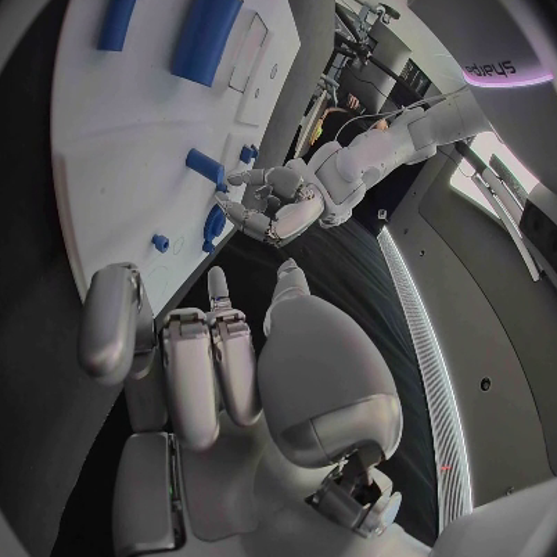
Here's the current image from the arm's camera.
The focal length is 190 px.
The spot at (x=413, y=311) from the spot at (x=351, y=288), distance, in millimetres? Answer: 1048 mm
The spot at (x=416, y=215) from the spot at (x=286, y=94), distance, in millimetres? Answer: 3086 mm
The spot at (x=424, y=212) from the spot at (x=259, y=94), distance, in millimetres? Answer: 3110 mm
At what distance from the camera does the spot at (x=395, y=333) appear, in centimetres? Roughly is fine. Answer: 163 cm
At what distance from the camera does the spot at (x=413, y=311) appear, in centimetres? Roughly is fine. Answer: 193 cm
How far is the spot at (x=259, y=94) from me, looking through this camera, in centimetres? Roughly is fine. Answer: 24 cm
